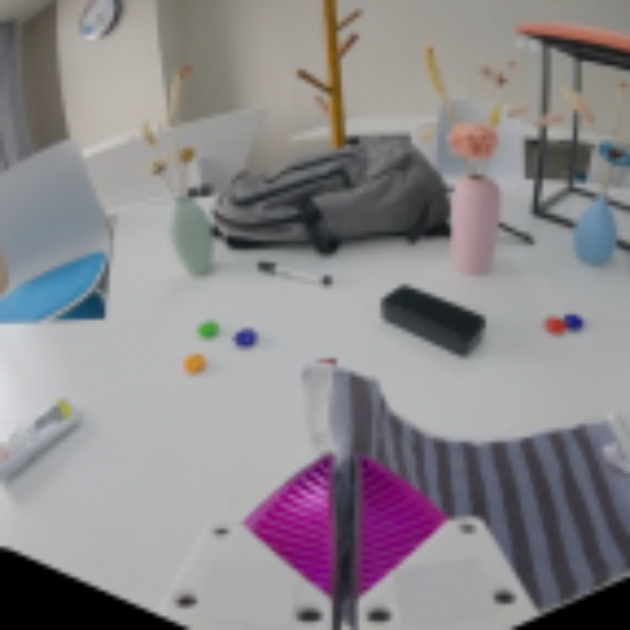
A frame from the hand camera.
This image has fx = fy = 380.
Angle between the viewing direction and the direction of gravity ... 56°
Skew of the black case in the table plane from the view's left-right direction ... 47°
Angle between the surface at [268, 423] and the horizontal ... 0°
